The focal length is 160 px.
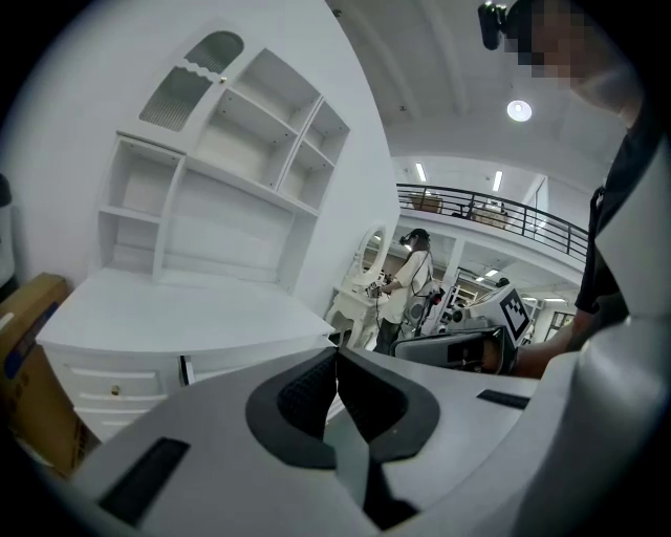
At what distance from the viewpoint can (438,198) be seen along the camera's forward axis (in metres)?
3.619

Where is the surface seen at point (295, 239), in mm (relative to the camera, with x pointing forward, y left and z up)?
(996, 255, 194)

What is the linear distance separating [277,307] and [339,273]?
0.950m

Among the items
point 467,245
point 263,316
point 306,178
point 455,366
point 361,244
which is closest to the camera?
point 455,366

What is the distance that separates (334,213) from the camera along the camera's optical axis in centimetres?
128.6

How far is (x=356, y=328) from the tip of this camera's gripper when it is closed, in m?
1.462

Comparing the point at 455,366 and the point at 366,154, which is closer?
the point at 455,366

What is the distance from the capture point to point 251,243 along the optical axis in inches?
34.90

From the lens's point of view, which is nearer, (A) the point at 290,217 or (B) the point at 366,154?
(A) the point at 290,217

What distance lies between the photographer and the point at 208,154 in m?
0.541

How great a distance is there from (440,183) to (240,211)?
241.51 inches

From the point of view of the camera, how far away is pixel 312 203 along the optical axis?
913 millimetres

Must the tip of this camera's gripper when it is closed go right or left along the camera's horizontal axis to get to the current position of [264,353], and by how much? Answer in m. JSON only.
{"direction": "left", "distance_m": 0.256}

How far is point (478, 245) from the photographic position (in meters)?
2.822

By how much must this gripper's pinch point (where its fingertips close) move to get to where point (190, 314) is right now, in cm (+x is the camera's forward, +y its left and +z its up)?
(29.5, 48.3, -9.4)

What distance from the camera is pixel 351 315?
59.47 inches

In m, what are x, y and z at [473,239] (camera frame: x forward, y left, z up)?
(2.858, -3.118, 0.675)

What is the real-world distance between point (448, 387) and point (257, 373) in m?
0.092

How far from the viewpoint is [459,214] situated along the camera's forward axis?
10.915 feet

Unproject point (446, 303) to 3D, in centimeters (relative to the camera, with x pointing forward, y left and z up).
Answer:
(314.0, -254.5, -77.8)

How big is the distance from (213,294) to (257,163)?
0.726 meters

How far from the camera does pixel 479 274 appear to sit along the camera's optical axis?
3867 mm

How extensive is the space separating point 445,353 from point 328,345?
25.62 inches

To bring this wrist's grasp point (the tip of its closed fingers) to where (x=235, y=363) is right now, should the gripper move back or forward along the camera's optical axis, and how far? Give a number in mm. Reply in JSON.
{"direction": "forward", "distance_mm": 312}

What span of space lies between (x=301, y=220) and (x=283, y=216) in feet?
0.413

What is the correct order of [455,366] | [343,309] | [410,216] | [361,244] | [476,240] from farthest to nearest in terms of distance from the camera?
[410,216] > [476,240] > [361,244] > [343,309] > [455,366]

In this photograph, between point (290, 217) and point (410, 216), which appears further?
point (410, 216)
